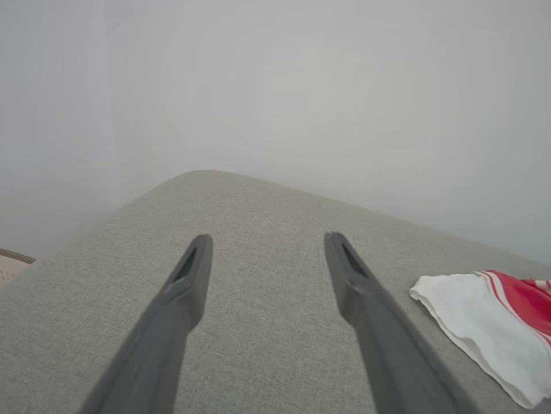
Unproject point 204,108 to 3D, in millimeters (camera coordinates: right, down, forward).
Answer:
(-165, -228, 646)

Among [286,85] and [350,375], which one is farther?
[286,85]

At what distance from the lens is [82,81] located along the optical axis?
25.46 inches

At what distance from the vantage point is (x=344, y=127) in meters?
0.589

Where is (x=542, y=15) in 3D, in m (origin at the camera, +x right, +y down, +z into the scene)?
(0.444, -0.317, 0.437)

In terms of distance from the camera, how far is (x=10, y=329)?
0.674 ft

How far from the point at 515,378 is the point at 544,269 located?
0.842 feet

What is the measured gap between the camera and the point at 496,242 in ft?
2.029

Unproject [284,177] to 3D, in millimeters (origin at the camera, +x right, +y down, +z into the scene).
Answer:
(20, -69, 666)

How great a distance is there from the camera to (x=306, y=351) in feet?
0.770

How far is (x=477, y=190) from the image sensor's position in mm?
583

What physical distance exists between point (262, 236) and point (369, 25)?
43.8 centimetres

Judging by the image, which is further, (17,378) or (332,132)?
(332,132)

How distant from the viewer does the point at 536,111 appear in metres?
0.499

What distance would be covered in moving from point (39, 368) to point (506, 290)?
1.469 ft

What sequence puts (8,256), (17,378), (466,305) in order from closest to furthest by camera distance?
(17,378)
(466,305)
(8,256)

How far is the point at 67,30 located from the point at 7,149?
0.940 ft

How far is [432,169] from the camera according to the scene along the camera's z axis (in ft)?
1.918

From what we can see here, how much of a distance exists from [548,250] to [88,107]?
1.125 m

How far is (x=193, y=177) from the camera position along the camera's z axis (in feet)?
1.658

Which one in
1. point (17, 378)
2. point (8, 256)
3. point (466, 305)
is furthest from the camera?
point (8, 256)

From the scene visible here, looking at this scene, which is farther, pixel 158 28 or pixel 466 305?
pixel 158 28

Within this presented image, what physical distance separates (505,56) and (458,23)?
10.2 centimetres
